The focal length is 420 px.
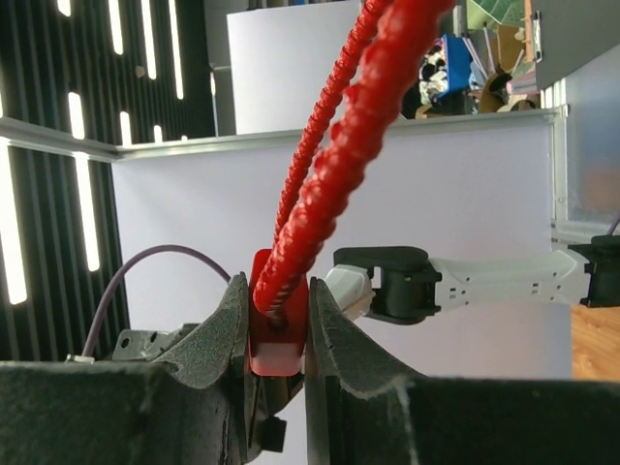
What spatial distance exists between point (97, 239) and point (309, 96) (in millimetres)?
2096

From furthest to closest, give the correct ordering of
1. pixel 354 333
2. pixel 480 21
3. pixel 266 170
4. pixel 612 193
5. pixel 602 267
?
pixel 480 21, pixel 266 170, pixel 612 193, pixel 602 267, pixel 354 333

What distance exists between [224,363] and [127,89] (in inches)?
158.36

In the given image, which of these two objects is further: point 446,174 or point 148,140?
point 148,140

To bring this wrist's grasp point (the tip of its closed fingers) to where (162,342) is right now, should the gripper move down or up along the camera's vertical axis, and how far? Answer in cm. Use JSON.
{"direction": "down", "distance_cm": 5.1}

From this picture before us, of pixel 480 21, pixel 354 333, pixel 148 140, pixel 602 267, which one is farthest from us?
pixel 148 140

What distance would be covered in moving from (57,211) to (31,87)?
72.6cm

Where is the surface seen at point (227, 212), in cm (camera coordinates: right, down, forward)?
(-17.8, -4.2, 88.8)

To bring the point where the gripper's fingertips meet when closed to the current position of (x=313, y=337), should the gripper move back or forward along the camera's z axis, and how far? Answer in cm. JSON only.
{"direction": "back", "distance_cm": 5.4}

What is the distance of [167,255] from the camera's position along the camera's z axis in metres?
0.90

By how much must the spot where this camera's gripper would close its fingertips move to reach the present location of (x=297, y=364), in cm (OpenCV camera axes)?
(0.6, 2.1, -2.4)

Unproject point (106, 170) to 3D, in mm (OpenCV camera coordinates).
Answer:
(-1526, -468, 3042)

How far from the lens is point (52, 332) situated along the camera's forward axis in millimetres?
2312

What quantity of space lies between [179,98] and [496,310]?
415.4cm

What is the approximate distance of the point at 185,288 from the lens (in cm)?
91.1

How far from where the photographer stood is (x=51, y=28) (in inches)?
100.03

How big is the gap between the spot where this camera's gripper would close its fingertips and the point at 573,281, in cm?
53.5

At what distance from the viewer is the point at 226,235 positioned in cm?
89.4

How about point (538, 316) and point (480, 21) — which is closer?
point (538, 316)

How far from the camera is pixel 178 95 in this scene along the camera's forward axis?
4.29m

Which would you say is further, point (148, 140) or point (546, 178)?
point (148, 140)

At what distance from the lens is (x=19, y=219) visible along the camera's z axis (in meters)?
2.12

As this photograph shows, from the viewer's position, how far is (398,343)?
36.38 inches

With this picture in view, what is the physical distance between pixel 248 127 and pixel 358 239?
117.90 inches

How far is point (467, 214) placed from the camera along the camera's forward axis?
2.931ft

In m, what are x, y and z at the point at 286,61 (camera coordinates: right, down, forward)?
(-0.212, -1.485, 3.635)

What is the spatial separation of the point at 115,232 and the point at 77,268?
548 mm
